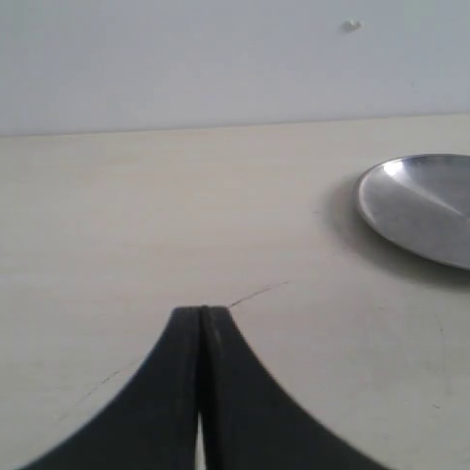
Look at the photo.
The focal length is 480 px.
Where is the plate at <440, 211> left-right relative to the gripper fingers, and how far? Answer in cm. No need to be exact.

Probably 23 centimeters right.

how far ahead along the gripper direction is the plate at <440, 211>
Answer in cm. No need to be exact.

About 34 centimeters, forward only.

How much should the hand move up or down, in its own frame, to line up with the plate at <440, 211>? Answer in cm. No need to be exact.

Go 9 centimeters down.

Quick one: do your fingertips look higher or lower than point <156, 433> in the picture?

In the picture, the fingertips appear higher than point <156, 433>.

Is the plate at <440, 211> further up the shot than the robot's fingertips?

Yes.

